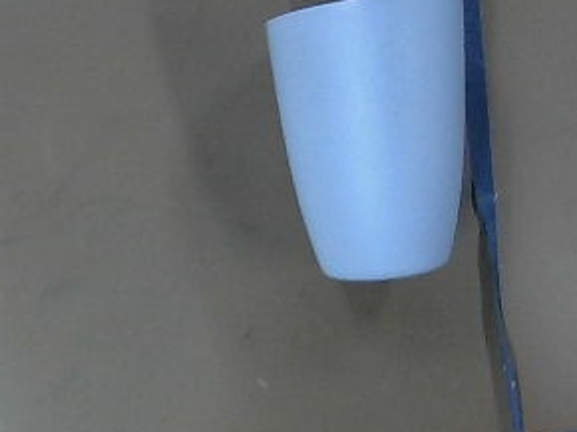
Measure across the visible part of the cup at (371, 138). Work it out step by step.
True size ≈ 6.9 cm
Opposite edges: (287, 150), (463, 125)
Size in pixels = sqrt((463 - 287)^2 + (150 - 125)^2) = 178 px
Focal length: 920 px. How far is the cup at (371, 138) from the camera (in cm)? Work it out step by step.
Distance = focal length * true size / size in pixels = 920 * 6.9 / 178 = 35.7 cm
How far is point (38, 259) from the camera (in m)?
0.411
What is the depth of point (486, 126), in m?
0.419
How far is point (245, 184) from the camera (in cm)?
41.5
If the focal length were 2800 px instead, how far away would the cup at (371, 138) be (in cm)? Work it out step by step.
Distance = focal length * true size / size in pixels = 2800 * 6.9 / 178 = 108.5 cm
